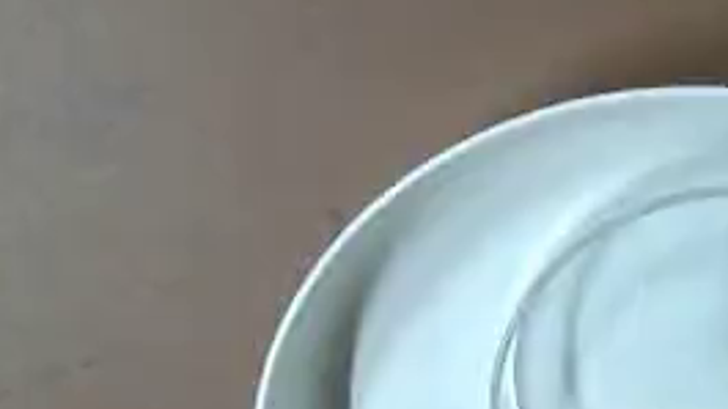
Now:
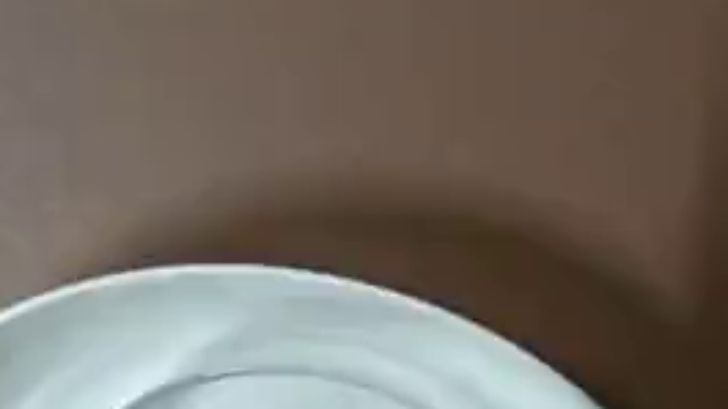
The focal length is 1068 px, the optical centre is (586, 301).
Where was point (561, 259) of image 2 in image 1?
out of view
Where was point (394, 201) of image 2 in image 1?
out of view
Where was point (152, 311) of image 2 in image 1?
[638, 130]
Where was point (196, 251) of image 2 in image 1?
[668, 77]
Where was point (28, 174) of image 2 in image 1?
out of view
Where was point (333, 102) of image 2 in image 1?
out of view
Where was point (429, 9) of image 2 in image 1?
out of view
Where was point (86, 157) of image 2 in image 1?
out of view
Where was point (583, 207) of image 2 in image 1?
out of view
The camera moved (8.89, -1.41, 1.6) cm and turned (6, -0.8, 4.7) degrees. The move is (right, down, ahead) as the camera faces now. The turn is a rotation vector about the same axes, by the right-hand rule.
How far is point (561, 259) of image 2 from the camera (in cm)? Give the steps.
In image 1: out of view, so can't triangulate
Depth by eye ≈ 19.7 cm
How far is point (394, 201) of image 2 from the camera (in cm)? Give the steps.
In image 1: out of view, so can't triangulate
Depth by eye ≈ 19.4 cm
